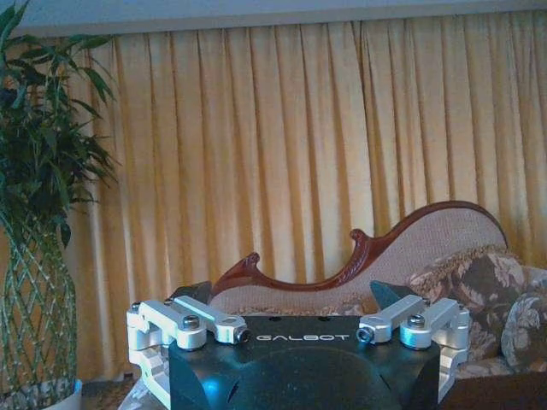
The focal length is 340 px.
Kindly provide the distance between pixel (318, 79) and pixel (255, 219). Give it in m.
1.05 meters
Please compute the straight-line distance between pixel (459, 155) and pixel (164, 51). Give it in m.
2.15 meters
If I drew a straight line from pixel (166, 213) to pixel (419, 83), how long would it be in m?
1.97 meters
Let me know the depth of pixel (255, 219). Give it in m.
2.27 meters
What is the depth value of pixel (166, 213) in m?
2.25 meters
